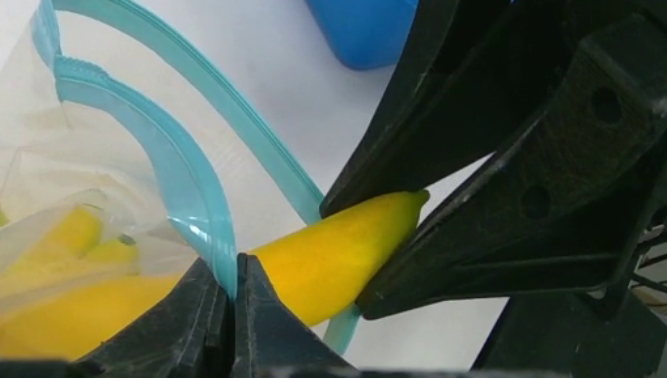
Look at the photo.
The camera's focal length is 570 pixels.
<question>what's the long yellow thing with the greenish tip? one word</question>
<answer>banana</answer>
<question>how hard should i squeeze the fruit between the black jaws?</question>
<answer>gently, so it doesn't bruise</answer>
<question>Estimate, in the real 3D scene, the distance from the point at <602, 109> to the banana located at <331, 254>. Round it. Reply in plain English.</question>
<answer>It comes to 4 inches.</answer>
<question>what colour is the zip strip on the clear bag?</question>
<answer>The zip strip is teal.</answer>
